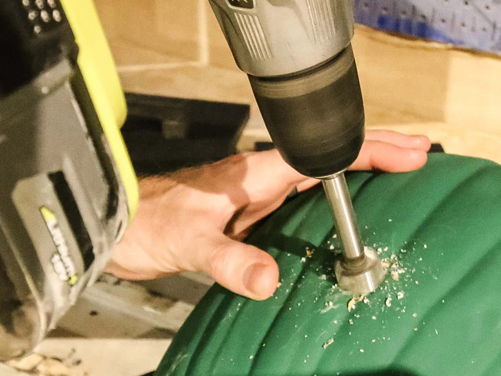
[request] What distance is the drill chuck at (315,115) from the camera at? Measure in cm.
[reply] 37.0
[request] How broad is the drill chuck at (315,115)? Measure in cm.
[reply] 4.4
